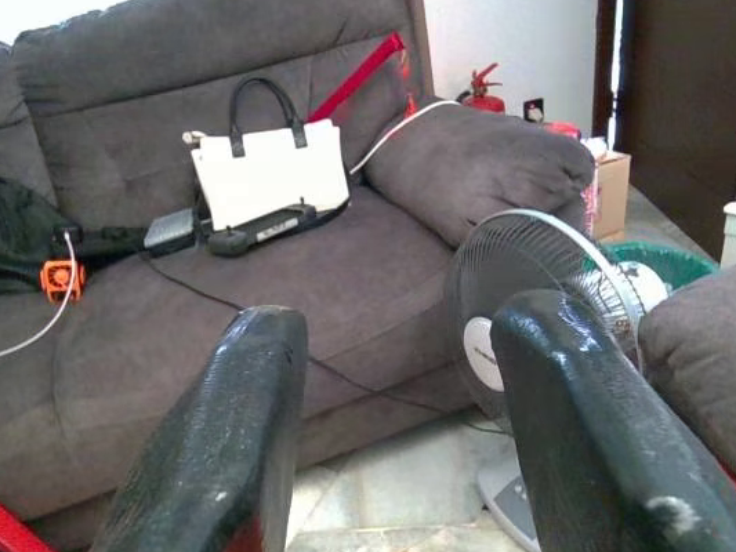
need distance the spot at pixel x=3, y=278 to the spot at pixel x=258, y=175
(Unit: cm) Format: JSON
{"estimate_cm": 52.2}
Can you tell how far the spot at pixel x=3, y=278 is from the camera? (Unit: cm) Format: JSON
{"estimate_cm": 105.3}
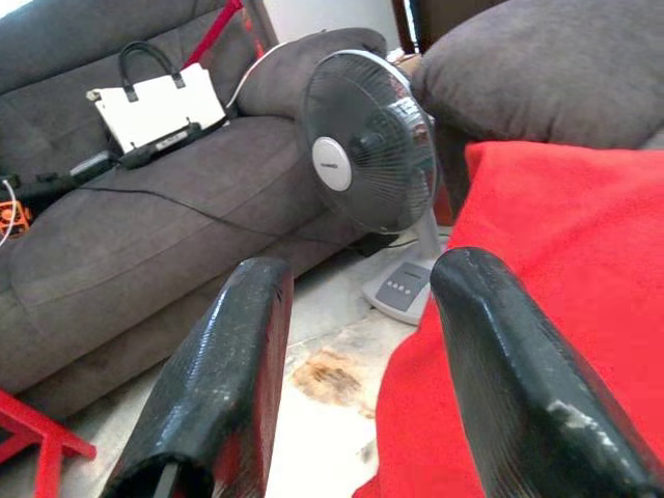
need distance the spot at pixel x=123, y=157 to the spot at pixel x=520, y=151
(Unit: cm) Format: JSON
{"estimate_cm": 86.1}
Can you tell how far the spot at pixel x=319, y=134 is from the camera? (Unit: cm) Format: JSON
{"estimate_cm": 74.8}
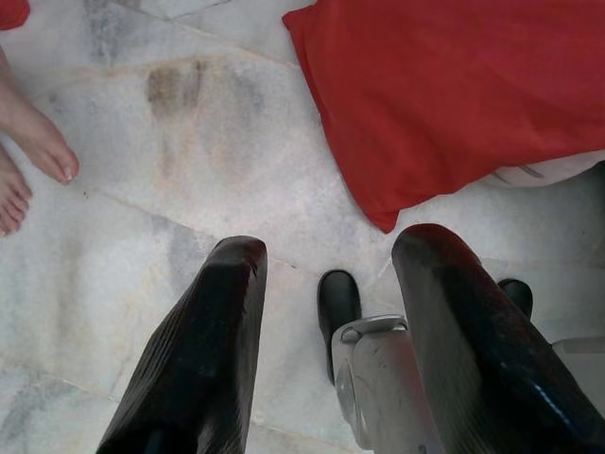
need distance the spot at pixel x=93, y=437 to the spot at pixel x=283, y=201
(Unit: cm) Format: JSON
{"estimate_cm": 51.0}
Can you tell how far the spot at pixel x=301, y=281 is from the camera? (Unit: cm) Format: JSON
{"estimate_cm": 63.8}
